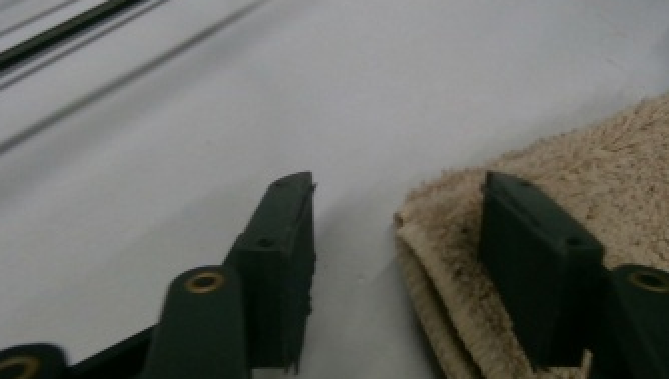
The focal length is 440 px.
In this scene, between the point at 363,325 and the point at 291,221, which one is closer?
the point at 291,221

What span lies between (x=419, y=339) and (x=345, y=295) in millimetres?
23

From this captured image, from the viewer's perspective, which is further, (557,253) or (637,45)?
(637,45)

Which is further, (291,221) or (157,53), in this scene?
(157,53)

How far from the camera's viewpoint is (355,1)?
0.17 m

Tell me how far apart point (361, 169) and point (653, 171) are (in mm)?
88

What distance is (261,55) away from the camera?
14.9 cm

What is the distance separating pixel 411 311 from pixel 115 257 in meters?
0.08

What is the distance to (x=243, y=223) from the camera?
12.3cm

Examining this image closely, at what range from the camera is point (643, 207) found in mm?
114

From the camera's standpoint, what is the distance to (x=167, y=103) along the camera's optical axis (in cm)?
13.7

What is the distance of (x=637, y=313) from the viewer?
2.25 inches

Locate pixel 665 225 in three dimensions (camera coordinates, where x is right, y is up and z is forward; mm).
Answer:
(88, -10, 110)

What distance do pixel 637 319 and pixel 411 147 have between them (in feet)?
0.30

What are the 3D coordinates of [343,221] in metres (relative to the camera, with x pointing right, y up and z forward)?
(0.003, -0.009, 0.127)

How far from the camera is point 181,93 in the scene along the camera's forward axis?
139 millimetres

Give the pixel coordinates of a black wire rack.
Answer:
(79, 17)

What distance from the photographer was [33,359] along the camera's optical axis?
5.9 centimetres
